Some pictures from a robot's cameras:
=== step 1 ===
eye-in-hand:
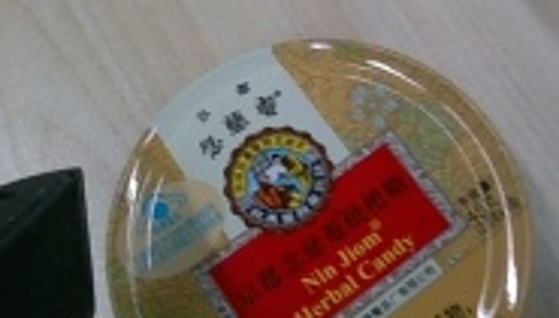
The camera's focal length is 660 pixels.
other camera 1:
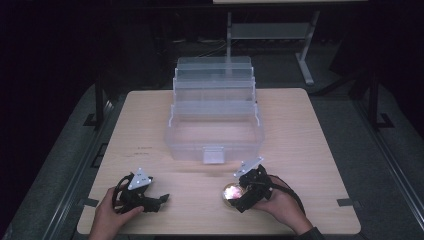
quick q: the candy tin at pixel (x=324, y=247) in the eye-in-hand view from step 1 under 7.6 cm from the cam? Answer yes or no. no
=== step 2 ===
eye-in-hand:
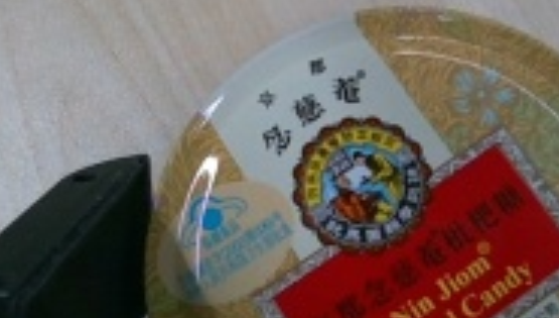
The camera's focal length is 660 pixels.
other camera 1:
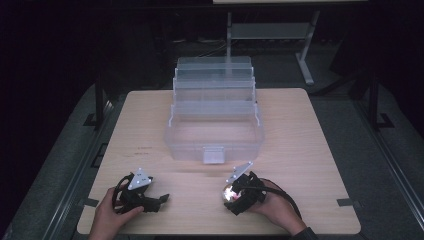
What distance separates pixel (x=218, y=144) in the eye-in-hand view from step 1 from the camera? 11.3 cm
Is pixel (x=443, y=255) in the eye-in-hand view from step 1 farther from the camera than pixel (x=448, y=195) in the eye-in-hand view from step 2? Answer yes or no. yes
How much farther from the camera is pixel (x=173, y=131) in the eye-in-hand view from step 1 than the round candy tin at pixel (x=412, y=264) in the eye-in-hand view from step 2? 4.4 cm
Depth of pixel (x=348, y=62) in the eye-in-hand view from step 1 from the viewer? 11.5 cm
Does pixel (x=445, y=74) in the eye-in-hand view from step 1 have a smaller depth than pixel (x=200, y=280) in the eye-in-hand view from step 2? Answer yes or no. no
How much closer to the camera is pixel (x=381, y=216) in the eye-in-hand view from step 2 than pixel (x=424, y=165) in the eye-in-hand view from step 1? 3.6 cm
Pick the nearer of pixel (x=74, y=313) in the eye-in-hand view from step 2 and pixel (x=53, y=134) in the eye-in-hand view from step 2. pixel (x=74, y=313) in the eye-in-hand view from step 2
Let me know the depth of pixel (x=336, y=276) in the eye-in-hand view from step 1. 10.5 cm
